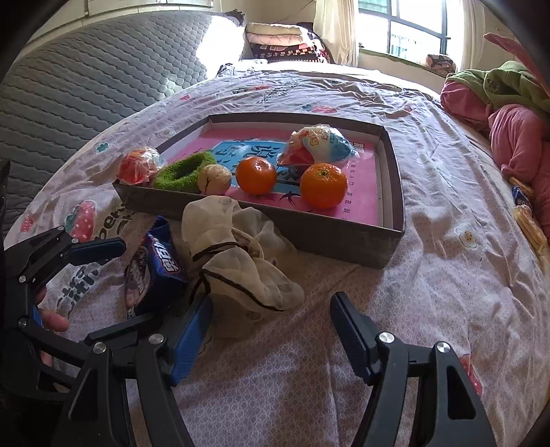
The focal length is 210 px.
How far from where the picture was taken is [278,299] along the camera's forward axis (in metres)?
0.103

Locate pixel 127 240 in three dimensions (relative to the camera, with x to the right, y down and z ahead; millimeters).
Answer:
(-148, -1, 178)

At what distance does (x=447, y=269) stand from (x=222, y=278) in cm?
18.1

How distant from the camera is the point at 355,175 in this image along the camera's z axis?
0.209m

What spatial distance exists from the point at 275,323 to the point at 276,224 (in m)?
0.066

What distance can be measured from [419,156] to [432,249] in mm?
182

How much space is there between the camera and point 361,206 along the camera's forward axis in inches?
6.85

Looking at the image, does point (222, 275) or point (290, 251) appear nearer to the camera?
point (222, 275)

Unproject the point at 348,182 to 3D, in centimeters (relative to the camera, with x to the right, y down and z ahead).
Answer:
(7.7, -6.0, 20.1)

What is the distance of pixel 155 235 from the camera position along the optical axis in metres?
0.138

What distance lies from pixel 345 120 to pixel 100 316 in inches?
15.00

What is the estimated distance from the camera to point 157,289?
114 mm

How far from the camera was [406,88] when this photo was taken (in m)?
0.580

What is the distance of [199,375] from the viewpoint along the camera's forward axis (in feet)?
0.348

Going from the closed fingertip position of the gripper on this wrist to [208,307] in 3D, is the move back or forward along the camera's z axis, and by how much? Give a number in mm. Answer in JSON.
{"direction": "back", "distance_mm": 26}

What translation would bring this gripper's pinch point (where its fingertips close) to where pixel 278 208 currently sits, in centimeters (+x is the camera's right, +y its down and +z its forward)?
(0.3, -5.8, 0.6)

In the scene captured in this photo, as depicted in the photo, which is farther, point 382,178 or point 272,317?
point 382,178

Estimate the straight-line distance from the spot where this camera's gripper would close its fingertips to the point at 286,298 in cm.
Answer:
2.4

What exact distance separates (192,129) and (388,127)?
0.363 metres

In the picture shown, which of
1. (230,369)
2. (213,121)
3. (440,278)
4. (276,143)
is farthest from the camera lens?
(213,121)

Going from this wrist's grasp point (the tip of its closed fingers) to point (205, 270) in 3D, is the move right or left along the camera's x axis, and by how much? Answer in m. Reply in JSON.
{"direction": "left", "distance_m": 0.033}

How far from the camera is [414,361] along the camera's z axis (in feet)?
0.196

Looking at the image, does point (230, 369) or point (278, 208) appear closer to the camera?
point (230, 369)

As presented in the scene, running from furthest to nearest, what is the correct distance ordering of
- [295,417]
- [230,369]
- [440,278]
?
[440,278]
[230,369]
[295,417]

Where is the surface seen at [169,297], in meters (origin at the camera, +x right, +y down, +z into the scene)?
(-0.066, 0.036, 0.120)

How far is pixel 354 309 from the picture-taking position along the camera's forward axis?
9.4 cm

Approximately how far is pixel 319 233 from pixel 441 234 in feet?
0.446
